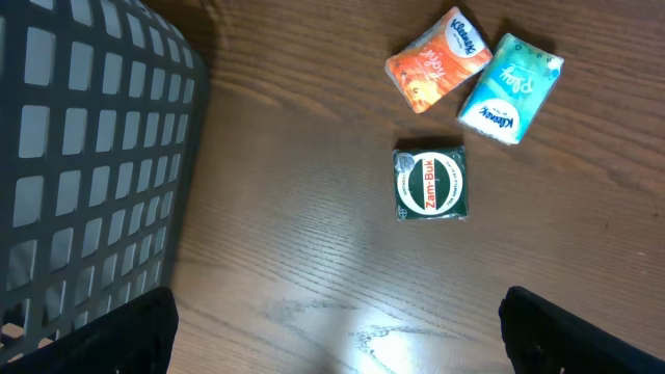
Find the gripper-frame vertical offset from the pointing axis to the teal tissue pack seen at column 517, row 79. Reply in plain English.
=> The TCP, moving up or down in the tool frame to center on the teal tissue pack seen at column 517, row 79, needs to go 3.2 centimeters up.
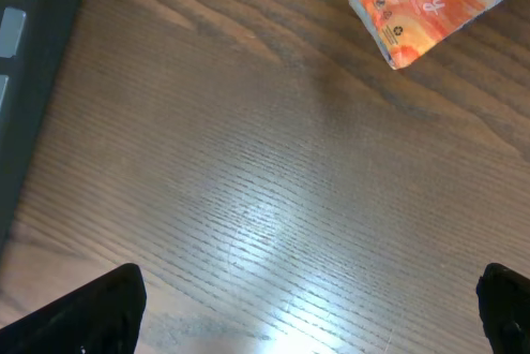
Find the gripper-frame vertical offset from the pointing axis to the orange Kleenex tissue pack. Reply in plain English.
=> The TCP, moving up or down in the tool frame to center on the orange Kleenex tissue pack, needs to go 6.6 centimeters up.
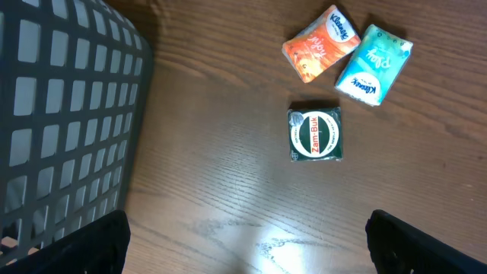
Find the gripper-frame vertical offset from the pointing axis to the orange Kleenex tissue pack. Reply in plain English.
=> The TCP, moving up or down in the tool frame to center on the orange Kleenex tissue pack, needs to go 5.0 centimeters up.
